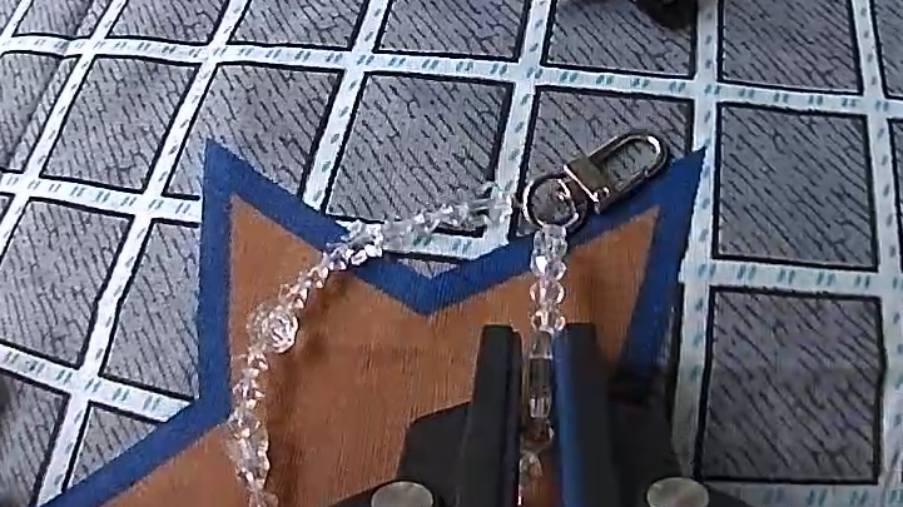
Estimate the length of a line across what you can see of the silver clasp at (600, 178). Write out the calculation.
Actual size ≈ 3.3 cm
Edge pixels: (528, 217), (667, 144)
Size in the image = sqrt((667 - 528)^2 + (217 - 144)^2) = 157 px
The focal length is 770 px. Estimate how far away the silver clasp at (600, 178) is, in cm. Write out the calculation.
Depth = focal length * actual size / size in the image = 770 * 3.3 / 157 = 16.2 cm
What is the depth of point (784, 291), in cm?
14.0
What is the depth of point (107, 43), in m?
0.183
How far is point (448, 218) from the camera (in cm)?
15.2
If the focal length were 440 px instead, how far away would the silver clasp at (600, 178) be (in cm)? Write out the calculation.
Depth = focal length * actual size / size in the image = 440 * 3.3 / 157 = 9.2 cm
